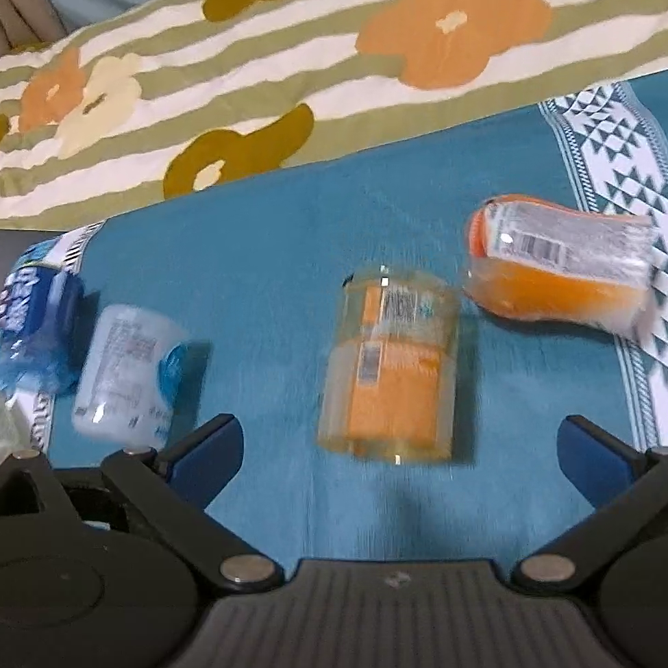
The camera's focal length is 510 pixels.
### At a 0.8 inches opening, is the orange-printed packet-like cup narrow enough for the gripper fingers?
Nope.

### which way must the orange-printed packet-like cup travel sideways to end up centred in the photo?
Left.

